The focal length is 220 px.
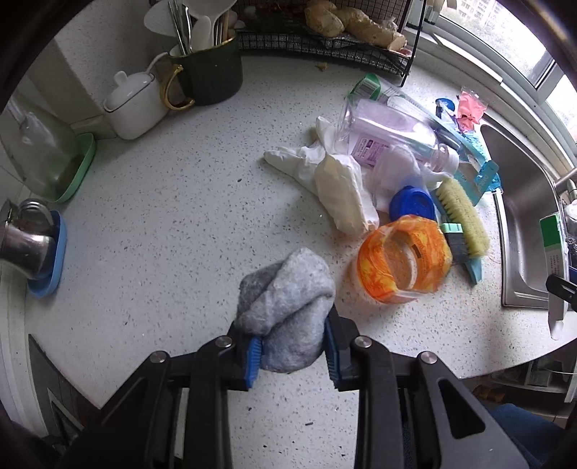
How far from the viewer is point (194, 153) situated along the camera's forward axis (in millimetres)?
215

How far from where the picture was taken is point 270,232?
19.2 cm

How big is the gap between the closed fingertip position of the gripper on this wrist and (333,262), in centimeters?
6.9

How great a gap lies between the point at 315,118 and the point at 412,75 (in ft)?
0.909

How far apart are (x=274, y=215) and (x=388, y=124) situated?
142 millimetres

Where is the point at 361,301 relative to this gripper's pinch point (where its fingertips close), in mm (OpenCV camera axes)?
(60, 15, 46)

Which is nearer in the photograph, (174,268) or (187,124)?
(174,268)

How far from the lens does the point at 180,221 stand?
193 mm

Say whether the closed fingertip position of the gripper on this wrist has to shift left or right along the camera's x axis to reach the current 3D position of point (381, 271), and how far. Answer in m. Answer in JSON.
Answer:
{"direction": "right", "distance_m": 0.061}

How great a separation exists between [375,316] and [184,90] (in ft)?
1.084

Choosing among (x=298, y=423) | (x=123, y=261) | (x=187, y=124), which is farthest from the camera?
(x=187, y=124)

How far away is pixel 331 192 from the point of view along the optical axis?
0.175m

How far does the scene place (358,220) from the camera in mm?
163

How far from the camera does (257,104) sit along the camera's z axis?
0.778 ft

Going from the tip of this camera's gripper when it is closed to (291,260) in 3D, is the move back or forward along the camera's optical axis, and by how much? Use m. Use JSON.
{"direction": "back", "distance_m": 0.035}

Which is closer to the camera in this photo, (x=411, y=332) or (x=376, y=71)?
(x=411, y=332)

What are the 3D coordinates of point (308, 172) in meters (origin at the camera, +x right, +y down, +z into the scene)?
(0.016, -0.064, 0.194)

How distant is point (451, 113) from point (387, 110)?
0.530 ft

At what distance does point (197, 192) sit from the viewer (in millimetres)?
201

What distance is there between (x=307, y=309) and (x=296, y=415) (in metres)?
0.135

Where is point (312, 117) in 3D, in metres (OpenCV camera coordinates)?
(0.026, -0.148, 0.232)

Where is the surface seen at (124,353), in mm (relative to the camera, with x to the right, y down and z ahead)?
(-167, 111, 155)

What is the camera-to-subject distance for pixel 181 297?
0.571 feet

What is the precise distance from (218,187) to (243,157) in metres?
0.041

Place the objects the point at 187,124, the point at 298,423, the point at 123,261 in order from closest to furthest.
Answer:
the point at 298,423
the point at 123,261
the point at 187,124

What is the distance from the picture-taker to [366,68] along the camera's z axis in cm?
27.5

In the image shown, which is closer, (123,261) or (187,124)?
(123,261)
